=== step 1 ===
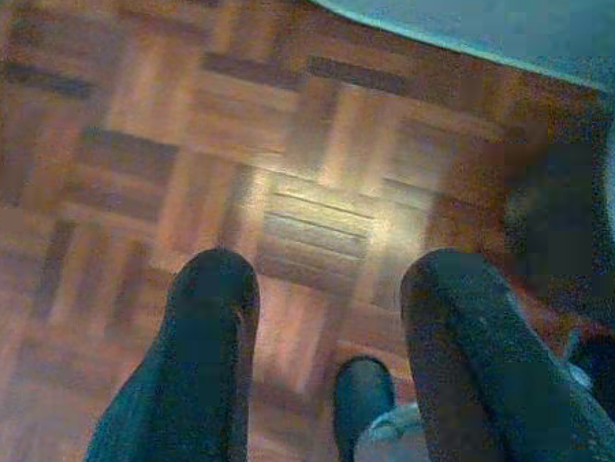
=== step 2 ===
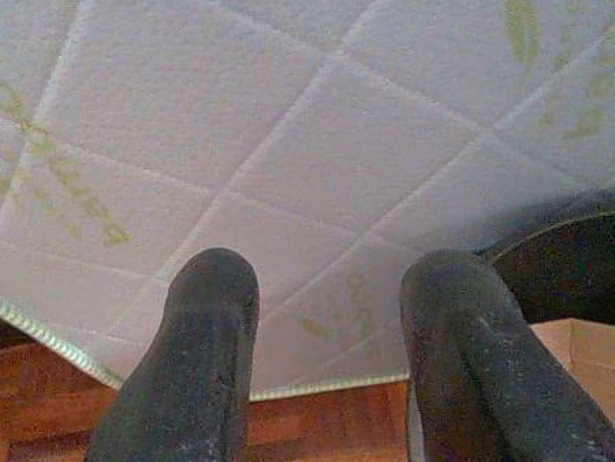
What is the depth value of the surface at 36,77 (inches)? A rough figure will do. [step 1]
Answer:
About 26 inches
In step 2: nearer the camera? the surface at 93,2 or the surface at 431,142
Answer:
The surface at 93,2
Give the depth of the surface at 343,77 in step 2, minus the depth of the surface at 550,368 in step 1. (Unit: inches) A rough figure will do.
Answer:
8 inches
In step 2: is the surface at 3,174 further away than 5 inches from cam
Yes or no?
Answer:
Yes
